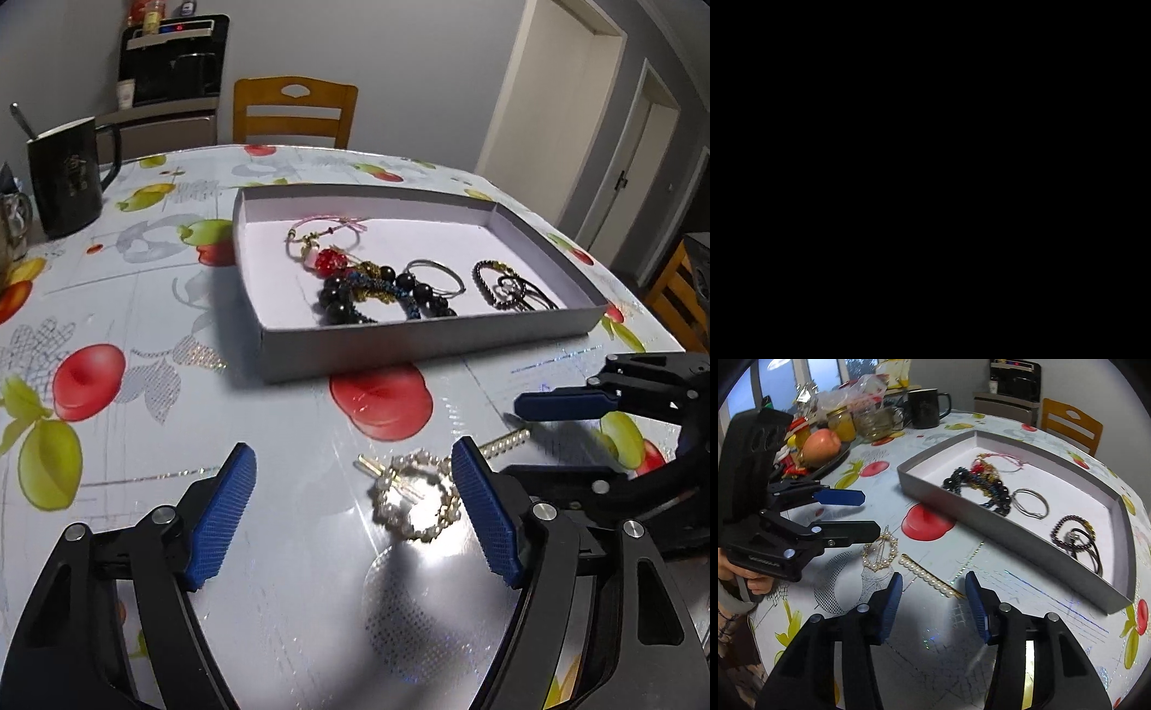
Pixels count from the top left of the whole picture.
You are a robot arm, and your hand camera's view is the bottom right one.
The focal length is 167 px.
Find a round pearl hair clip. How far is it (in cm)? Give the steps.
Location: (881, 552)
Opposite edges: (865, 567), (897, 538)
Size in pixels = √((897 - 865)² + (567 - 538)²) = 43 px
True size ≈ 4.2 cm
Distance from the camera = focal length × true size / size in pixels = 167 × 4.2 / 43 = 16.3 cm
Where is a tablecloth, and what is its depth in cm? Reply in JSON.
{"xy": [961, 553], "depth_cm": 14.6}
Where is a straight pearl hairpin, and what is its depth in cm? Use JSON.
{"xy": [930, 579], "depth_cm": 13.3}
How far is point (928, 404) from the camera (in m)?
0.326
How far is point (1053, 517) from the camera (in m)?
0.158
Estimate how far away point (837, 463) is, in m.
0.317
